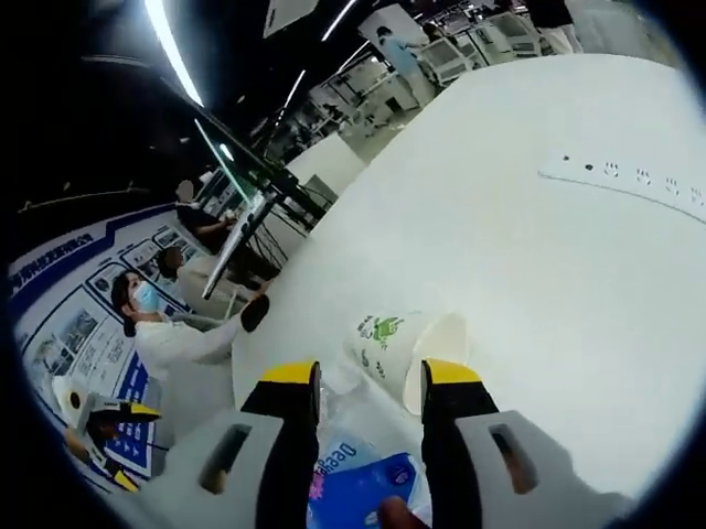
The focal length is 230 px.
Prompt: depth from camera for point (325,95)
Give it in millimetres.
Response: The camera is 4243mm from point (325,95).

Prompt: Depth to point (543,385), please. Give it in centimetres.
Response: Somewhere near 10.2cm.

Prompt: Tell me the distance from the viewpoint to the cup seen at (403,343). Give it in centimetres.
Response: Roughly 13.3cm from the viewpoint.

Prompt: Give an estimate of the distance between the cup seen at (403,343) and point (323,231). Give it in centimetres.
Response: Close to 40.7cm.

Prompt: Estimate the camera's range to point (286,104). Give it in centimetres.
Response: It's 423.0cm away.

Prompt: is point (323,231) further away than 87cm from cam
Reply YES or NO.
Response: NO

